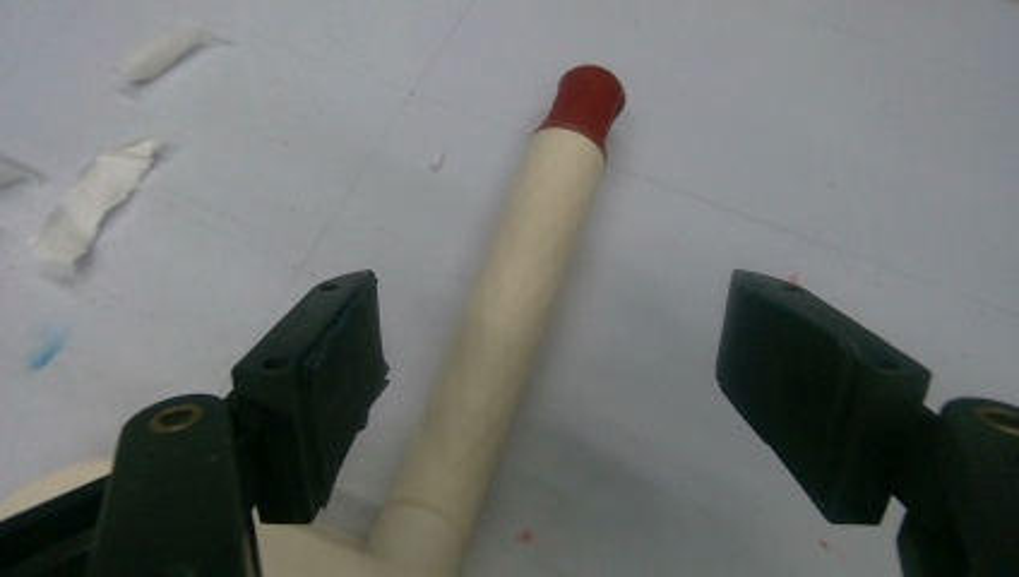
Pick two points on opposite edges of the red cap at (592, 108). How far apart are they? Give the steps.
True size: about 1.8 cm
Edge pixels: (558, 94), (613, 117)
Size in pixels = sqrt((613 - 558)^2 + (117 - 94)^2) = 60 px
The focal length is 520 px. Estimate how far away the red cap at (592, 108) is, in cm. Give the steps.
Distance from the camera = focal length * true size / size in pixels = 520 * 1.8 / 60 = 15.6 cm
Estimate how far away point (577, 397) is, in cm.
13.9
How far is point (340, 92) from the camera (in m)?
0.17
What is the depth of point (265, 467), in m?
0.07
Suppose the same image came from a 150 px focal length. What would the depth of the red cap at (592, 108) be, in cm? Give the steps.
Distance from the camera = focal length * true size / size in pixels = 150 * 1.8 / 60 = 4.5 cm
